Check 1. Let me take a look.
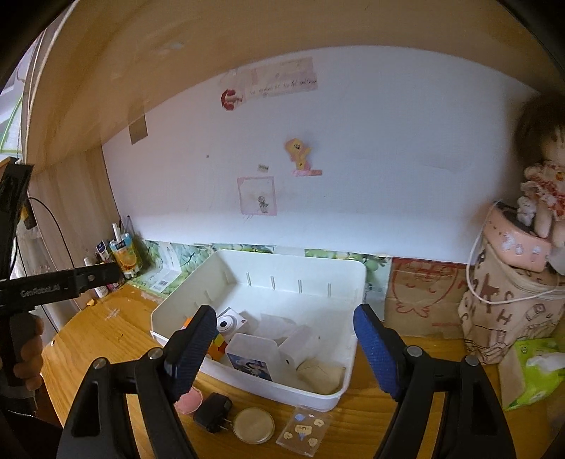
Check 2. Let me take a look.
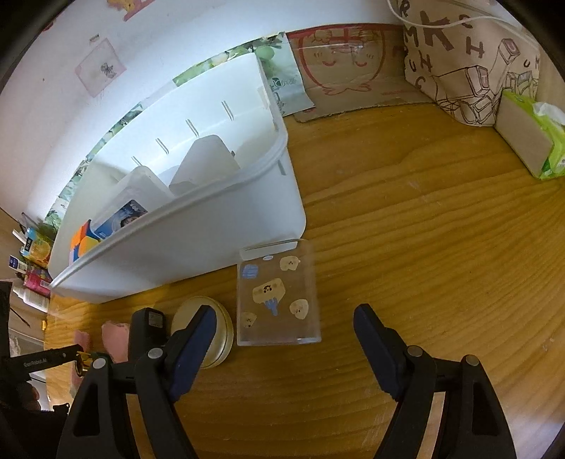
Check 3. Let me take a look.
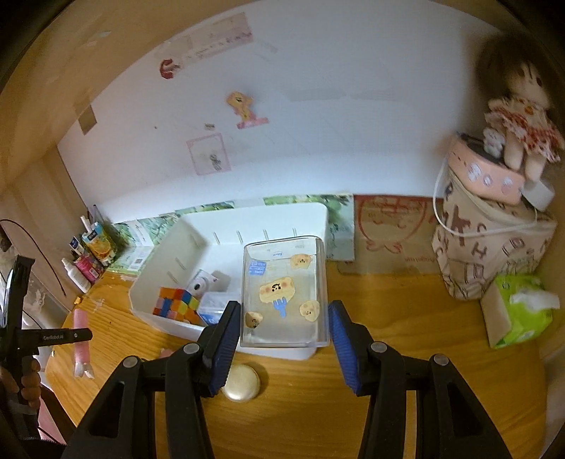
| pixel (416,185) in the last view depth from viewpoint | 11.8 in |
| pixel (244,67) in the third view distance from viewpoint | 8.8 in |
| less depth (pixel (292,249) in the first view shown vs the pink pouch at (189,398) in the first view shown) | the pink pouch at (189,398) in the first view shown |
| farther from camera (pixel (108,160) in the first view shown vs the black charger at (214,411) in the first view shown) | pixel (108,160) in the first view shown |
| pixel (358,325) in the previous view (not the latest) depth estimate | 4.0 in |
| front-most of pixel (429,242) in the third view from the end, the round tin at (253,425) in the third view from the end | the round tin at (253,425) in the third view from the end |
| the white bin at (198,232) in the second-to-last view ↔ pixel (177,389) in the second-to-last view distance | 3.1 in |
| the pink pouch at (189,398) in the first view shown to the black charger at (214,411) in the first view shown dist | 2.0 in |
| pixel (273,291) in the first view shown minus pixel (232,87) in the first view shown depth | 6.8 in |
